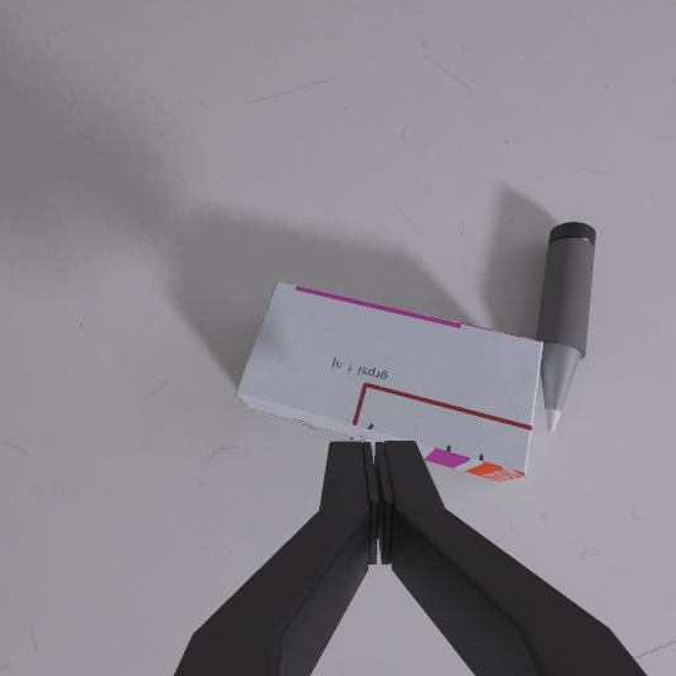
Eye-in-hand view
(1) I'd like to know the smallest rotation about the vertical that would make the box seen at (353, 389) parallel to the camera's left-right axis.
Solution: Approx. 16°.
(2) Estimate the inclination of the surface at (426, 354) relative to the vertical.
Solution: Approx. 90°.
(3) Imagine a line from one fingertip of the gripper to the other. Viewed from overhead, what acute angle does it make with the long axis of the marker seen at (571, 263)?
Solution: Approx. 74°.
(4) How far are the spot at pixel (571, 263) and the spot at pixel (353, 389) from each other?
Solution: Approx. 104 millimetres.
